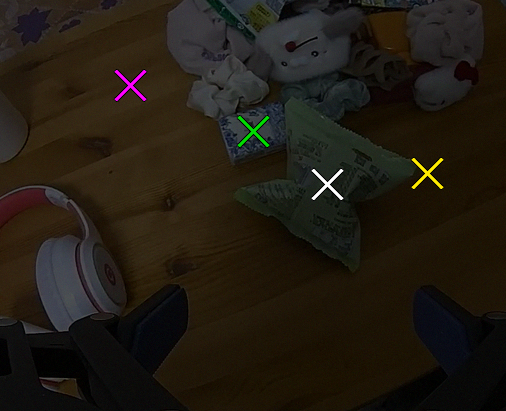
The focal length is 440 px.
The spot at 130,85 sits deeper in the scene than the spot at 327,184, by 14.3 centimeters.
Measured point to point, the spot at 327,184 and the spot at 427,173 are 13.0 centimeters apart.
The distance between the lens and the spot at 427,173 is 40.6 centimeters.
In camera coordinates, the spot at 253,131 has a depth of 41.5 centimeters.
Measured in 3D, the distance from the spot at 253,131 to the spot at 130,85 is 16.8 centimeters.
